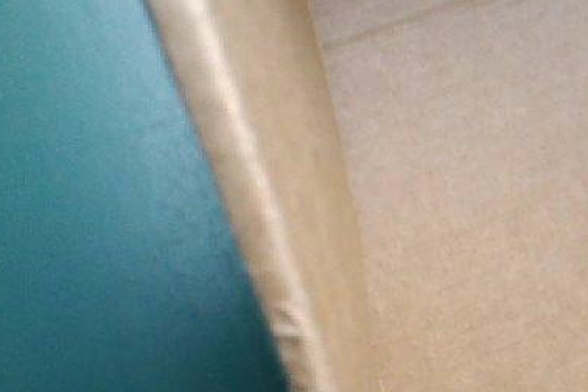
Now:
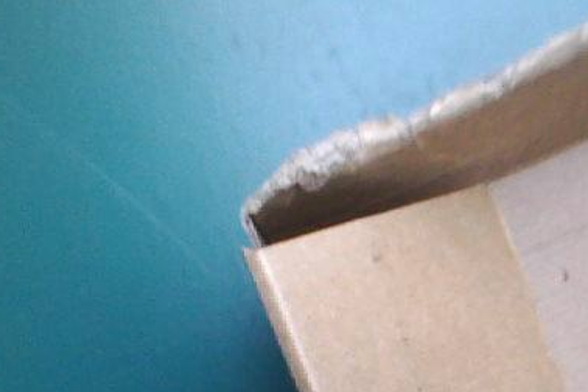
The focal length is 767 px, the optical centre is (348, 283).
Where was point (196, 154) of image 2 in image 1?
out of view
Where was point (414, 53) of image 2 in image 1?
out of view
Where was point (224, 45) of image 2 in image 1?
out of view
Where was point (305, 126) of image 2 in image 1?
out of view
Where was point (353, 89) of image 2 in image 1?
out of view
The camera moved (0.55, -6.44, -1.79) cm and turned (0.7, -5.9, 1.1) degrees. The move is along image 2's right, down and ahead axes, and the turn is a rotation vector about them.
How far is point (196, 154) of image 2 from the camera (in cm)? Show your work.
Match in image 1: out of view, so can't triangulate
Estimated depth ≈ 27.7 cm
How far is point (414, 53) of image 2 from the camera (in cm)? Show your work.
Match in image 1: out of view, so can't triangulate
Estimated depth ≈ 27.6 cm
